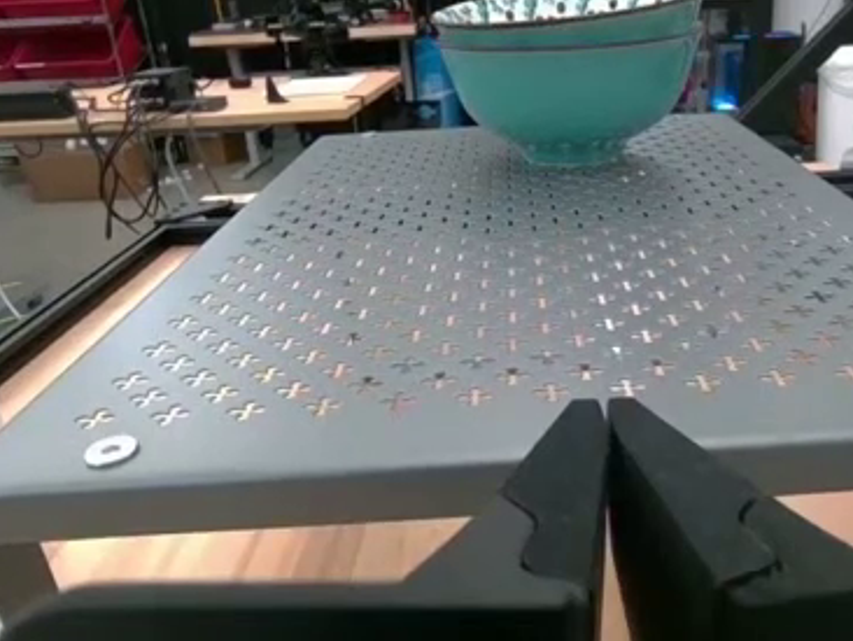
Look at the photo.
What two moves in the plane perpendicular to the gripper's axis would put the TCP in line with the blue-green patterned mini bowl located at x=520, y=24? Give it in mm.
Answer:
18 millimetres to the left / 59 millimetres up.
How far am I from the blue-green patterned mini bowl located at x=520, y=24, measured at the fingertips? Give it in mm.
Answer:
Approx. 215 millimetres.
